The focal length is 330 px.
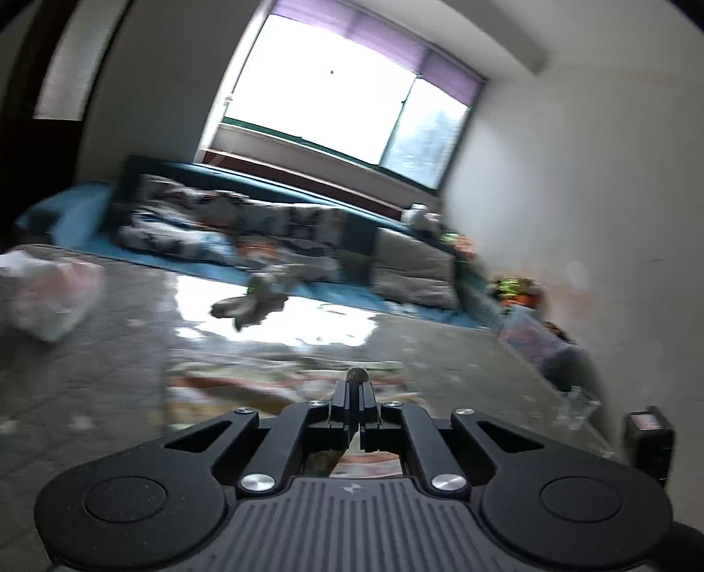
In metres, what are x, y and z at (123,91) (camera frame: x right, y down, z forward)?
(-1.285, -1.214, 1.162)

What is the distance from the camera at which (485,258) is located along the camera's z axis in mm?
2331

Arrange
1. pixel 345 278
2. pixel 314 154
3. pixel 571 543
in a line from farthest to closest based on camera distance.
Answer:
pixel 314 154, pixel 345 278, pixel 571 543

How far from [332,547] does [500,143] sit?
115.13 inches

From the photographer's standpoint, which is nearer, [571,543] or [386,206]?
[571,543]

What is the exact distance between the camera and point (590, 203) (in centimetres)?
154.3

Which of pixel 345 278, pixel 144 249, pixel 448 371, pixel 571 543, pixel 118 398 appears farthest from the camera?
pixel 345 278

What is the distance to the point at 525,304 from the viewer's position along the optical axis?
6.128 ft

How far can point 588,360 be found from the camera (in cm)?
146.5

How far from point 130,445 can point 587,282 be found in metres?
2.073

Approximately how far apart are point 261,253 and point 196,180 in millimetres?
566

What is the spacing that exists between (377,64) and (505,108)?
1.164 m

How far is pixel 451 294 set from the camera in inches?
79.18

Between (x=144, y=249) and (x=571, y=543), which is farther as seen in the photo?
(x=144, y=249)

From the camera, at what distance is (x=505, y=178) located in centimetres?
222.0

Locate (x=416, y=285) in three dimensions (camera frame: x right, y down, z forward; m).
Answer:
(0.383, -0.143, 1.958)

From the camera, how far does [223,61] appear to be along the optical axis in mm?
1308

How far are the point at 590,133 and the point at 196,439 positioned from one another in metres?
2.469

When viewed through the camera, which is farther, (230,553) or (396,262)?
(396,262)

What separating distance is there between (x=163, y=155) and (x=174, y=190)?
31.3 centimetres

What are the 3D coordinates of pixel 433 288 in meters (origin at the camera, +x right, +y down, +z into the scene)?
(0.491, -0.130, 1.982)

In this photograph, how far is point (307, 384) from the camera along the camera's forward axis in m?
0.389

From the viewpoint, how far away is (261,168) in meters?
1.854
